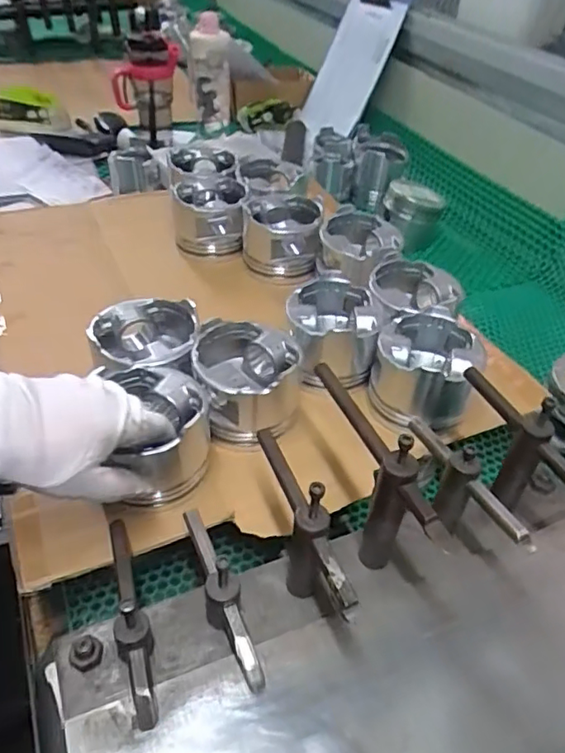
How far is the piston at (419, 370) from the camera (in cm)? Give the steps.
Endpoints: (432, 310), (432, 430)
Real span: about 12.1 cm
Apparent span = 430 - 310 = 120 px
Focal length: about 580 px
Distance from the camera = focal length * real span / apparent span = 580 * 12.1 / 120 = 58.5 cm
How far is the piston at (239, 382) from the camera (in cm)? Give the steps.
Endpoints: (246, 321), (246, 445)
Real span: about 11.6 cm
Apparent span = 445 - 321 = 124 px
Distance from the camera = focal length * real span / apparent span = 580 * 11.6 / 124 = 54.3 cm
